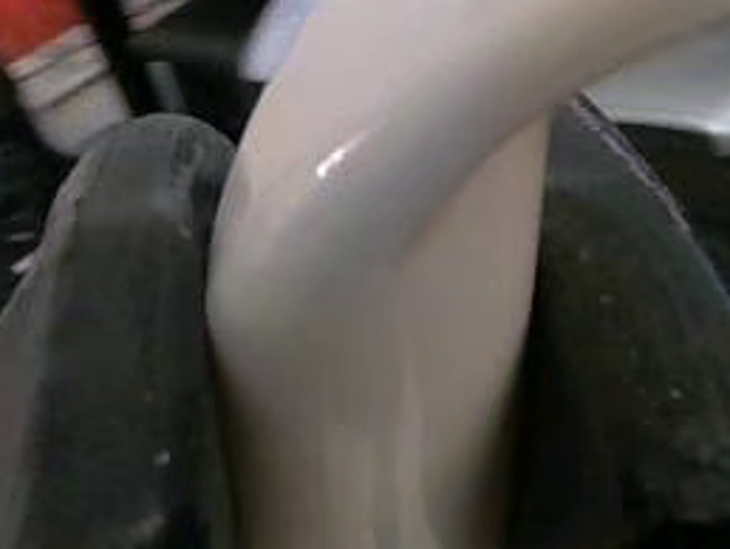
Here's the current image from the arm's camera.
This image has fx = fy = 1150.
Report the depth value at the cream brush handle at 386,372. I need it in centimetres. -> Somewhere near 6.5 cm.
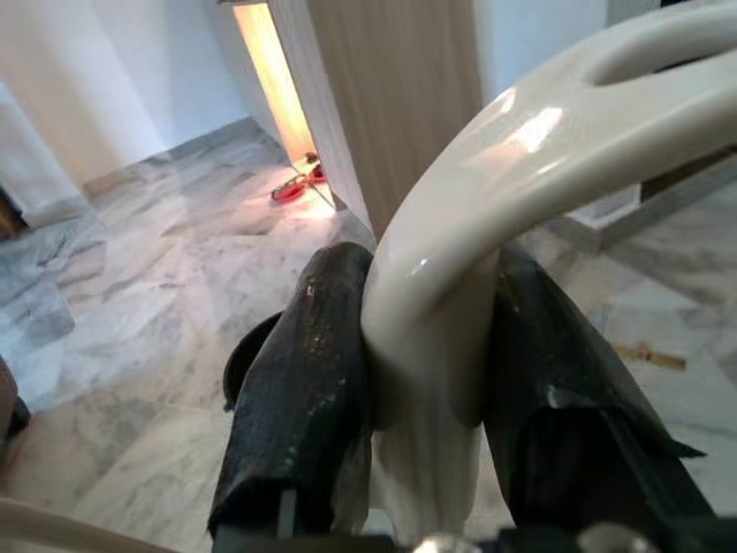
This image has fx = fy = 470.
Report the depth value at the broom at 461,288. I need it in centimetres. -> Somewhere near 5.9 cm.
